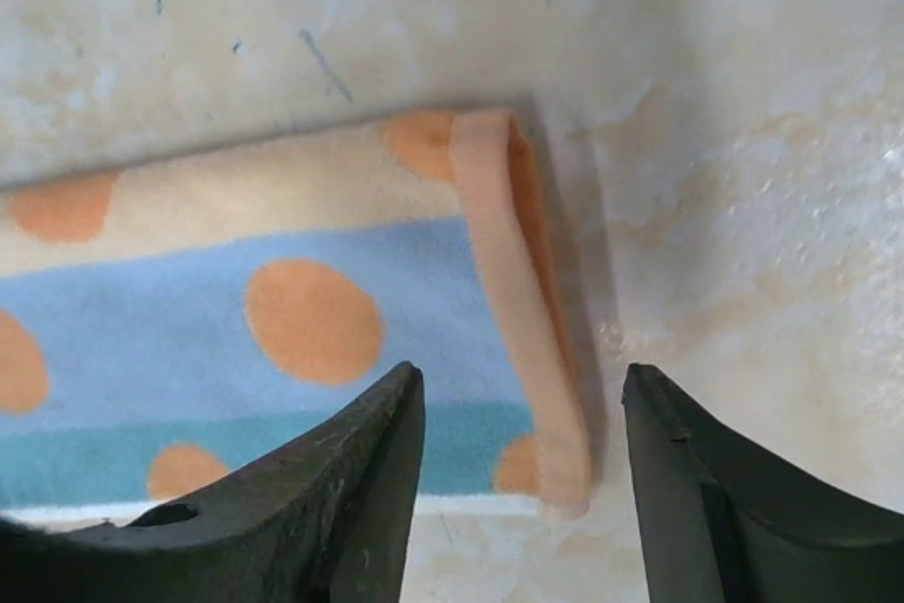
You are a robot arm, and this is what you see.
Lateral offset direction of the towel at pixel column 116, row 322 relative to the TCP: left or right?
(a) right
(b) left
b
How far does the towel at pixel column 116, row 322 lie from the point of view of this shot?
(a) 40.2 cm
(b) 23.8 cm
b
